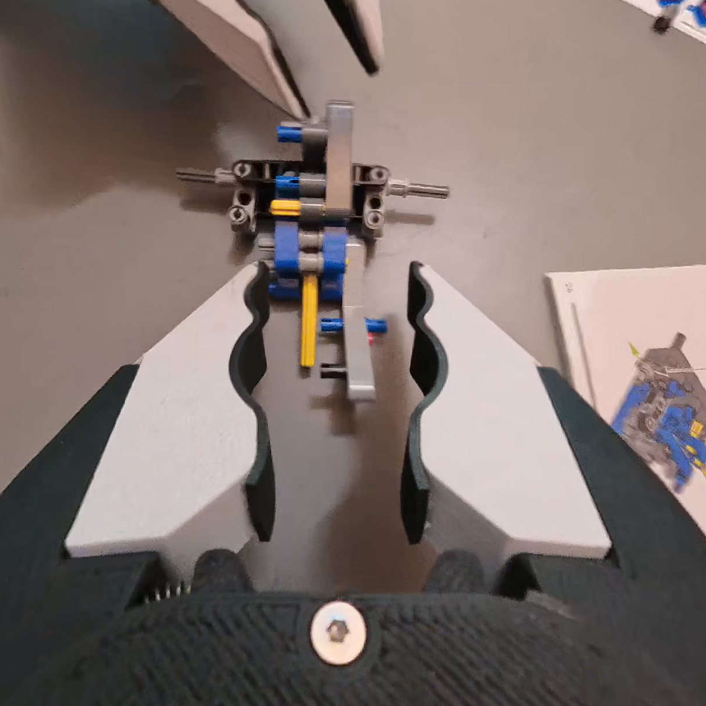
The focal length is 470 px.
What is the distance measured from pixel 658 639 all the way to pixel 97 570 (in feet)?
0.220

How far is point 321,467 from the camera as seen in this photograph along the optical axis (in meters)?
0.169

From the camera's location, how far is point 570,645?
53 millimetres

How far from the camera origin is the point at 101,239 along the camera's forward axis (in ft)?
0.586

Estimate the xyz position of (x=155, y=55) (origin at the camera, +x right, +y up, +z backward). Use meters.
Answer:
(-0.089, 0.134, -0.193)

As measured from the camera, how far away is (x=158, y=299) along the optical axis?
176 millimetres

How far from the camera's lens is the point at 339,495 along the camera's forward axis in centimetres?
16.8

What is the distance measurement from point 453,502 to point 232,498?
0.032 m

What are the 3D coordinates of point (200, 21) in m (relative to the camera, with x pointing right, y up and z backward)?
(-0.043, 0.093, -0.120)

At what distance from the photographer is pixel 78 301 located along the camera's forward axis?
175 millimetres

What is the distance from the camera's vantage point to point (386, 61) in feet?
0.645

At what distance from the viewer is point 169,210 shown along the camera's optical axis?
0.597 ft

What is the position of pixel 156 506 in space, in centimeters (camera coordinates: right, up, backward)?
(-2.8, -2.1, -6.7)

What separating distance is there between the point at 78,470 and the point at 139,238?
13.3 cm

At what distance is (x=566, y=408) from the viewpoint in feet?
0.280
